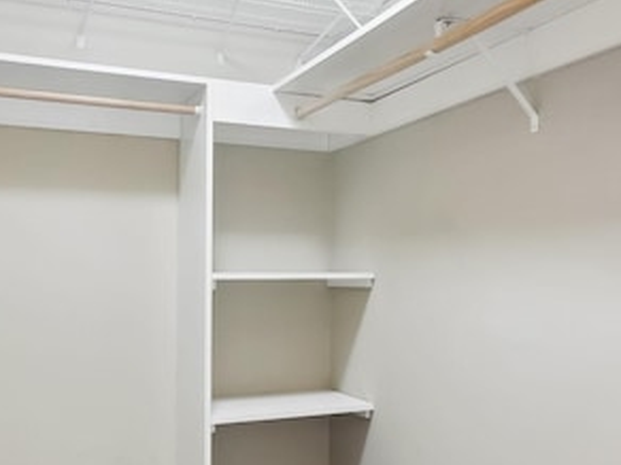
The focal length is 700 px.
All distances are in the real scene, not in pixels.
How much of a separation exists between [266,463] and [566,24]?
2.20 metres

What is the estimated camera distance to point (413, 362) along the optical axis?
8.24ft

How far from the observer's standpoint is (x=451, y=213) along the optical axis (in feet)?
7.59

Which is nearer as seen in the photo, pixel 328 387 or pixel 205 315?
pixel 205 315

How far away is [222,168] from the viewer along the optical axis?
10.1ft

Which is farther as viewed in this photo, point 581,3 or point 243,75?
point 243,75

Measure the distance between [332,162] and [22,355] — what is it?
1511 millimetres

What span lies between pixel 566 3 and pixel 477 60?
1.32 feet

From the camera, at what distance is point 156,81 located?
2.53 m

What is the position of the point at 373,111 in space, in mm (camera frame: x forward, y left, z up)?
(2756, -250, 468)

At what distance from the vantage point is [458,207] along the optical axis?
228 cm

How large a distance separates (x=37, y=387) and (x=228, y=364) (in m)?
0.75

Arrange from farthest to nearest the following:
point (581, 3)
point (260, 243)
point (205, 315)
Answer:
1. point (260, 243)
2. point (205, 315)
3. point (581, 3)

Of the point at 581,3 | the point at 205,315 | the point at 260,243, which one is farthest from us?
the point at 260,243

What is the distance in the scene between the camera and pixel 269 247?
3122 millimetres

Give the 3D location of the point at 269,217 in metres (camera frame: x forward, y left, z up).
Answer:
(3.12, 0.18, 0.06)

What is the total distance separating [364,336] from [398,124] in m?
0.89

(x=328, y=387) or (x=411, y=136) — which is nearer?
(x=411, y=136)

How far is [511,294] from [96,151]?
1749 mm

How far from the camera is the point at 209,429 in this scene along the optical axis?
97.2 inches

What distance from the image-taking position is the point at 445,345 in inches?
91.4

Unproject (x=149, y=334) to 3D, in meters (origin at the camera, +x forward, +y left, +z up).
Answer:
(2.92, 0.65, -0.42)

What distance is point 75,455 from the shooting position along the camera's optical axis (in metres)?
2.82
